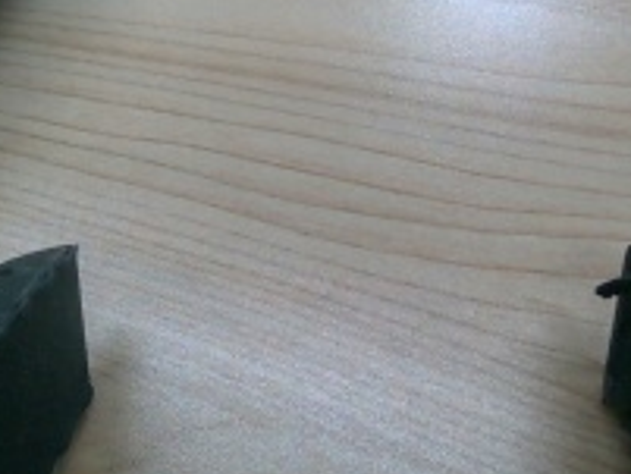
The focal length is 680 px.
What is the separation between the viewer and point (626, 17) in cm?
14.2

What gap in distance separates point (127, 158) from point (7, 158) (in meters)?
0.02

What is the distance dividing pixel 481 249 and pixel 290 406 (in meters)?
0.04

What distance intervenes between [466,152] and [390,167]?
1.4 cm

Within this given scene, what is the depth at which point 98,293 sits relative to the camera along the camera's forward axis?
0.358 feet

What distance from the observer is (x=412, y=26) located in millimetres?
140

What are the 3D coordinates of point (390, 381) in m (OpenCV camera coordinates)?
(0.011, 0.022, 0.103)

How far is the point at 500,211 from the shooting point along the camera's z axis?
0.388 feet

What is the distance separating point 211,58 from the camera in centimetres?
13.4

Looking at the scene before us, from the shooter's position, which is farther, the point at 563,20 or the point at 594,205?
the point at 563,20

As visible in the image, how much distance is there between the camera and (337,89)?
0.13 meters

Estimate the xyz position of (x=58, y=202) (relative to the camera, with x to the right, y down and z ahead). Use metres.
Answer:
(-0.045, -0.006, 0.117)

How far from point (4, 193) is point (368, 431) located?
0.07 metres

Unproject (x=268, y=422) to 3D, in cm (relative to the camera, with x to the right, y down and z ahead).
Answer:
(-0.7, 2.7, 10.0)

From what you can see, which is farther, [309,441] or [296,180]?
[296,180]

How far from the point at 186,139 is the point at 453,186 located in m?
0.05

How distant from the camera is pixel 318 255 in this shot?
0.11 m

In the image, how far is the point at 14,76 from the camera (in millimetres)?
131

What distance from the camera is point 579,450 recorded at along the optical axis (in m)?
0.10

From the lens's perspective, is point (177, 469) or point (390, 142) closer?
point (177, 469)

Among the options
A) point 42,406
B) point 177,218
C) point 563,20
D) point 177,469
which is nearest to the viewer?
point 42,406

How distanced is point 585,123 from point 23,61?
0.356 feet

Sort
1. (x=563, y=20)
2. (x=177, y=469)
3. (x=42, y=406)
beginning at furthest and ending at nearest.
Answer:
(x=563, y=20), (x=177, y=469), (x=42, y=406)
